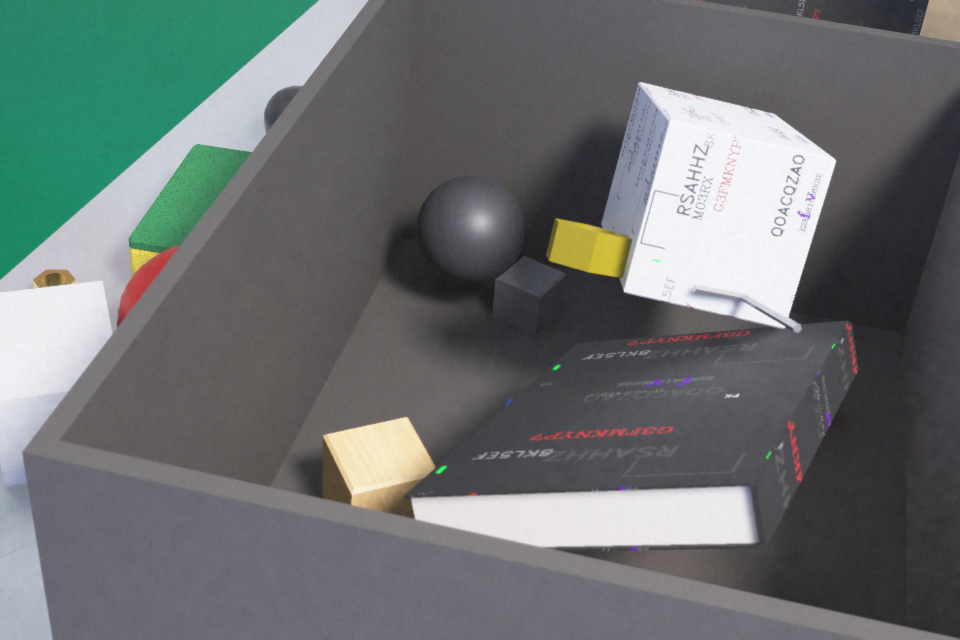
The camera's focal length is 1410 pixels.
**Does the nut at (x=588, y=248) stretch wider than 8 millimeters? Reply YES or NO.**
YES

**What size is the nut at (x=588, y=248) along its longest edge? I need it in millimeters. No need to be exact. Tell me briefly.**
Roughly 34 millimeters.

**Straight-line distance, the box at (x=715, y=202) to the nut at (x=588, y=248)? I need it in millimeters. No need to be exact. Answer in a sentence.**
I get 55 millimeters.

